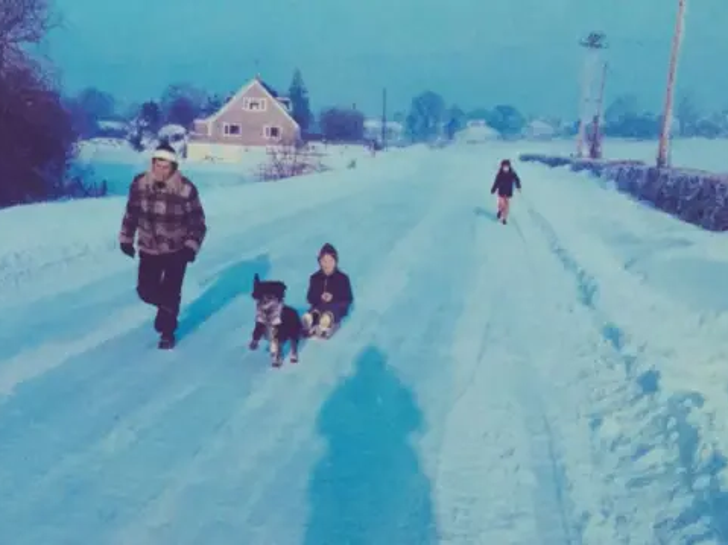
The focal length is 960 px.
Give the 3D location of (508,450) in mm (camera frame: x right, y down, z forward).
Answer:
(971, 1198, 6535)

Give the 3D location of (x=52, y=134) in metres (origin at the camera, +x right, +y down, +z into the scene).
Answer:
(-12.60, -5.59, 38.51)

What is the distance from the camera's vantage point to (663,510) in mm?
5468

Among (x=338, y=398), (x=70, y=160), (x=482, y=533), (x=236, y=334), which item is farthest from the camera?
(x=70, y=160)

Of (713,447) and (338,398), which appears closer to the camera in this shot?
(713,447)

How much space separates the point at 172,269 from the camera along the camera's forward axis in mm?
9046

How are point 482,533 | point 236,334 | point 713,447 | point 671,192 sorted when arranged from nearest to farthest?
point 482,533 → point 713,447 → point 236,334 → point 671,192

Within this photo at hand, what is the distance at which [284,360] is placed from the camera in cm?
881

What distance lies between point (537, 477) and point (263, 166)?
67.3 m

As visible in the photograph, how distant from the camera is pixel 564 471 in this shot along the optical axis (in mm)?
6203

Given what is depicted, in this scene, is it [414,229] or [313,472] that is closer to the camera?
[313,472]

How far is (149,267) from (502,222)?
56.7ft

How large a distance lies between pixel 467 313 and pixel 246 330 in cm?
286

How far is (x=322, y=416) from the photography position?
7.09m

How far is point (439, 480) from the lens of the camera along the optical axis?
5.91 meters

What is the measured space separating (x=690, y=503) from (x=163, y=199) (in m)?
5.35

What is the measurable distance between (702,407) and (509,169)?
1892 cm

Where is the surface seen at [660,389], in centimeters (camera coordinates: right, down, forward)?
(237, 94, 781)

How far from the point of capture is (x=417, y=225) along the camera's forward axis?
23145mm

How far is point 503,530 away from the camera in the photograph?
5.22m

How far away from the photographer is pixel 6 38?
3813 centimetres

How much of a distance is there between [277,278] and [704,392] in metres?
7.62

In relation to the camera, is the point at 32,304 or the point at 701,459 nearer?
the point at 701,459
